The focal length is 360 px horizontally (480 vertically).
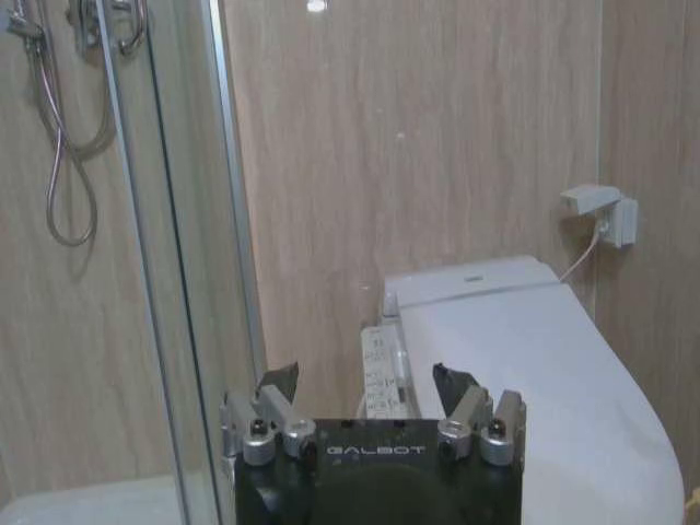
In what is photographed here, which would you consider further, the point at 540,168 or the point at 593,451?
the point at 540,168

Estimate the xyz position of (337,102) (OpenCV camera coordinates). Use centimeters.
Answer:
(-5.1, -36.0, 103.2)

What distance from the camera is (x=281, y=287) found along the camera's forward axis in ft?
3.660

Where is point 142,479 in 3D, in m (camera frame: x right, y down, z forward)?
(-0.713, 0.534, 1.188)

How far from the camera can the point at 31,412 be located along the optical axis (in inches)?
45.08

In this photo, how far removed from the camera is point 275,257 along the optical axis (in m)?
1.089

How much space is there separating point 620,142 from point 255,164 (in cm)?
106.0

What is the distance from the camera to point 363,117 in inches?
40.56

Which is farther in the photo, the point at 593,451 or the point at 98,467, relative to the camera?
the point at 98,467

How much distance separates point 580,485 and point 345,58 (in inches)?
36.49

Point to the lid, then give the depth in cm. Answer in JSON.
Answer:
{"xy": [547, 394], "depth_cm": 66.2}

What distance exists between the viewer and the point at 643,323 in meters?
0.986

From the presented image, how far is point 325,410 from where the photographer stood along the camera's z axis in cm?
118.0

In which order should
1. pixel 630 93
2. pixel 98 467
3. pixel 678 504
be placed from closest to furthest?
pixel 678 504 < pixel 630 93 < pixel 98 467

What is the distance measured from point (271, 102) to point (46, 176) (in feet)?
2.271

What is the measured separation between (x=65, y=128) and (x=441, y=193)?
43.57 inches

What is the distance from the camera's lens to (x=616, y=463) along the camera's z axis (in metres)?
0.602

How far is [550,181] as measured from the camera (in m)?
1.086
